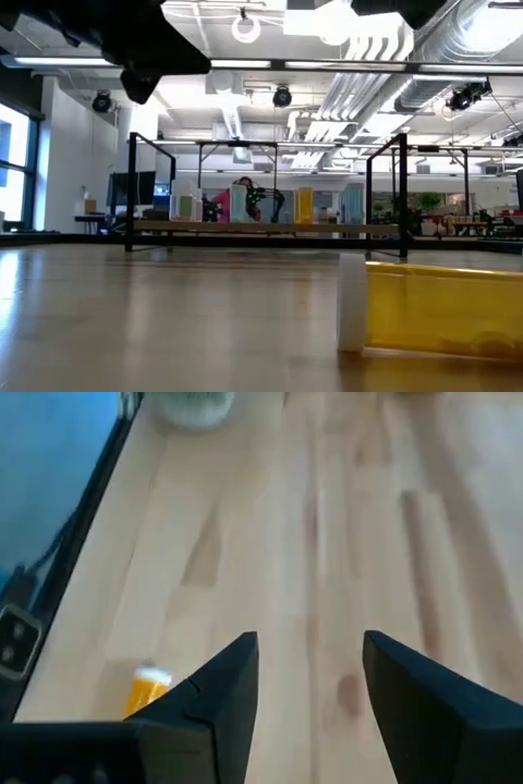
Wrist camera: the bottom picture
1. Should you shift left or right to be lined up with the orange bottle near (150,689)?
Left
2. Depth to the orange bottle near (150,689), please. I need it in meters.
0.266 m
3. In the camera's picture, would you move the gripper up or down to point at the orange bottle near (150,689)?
Down
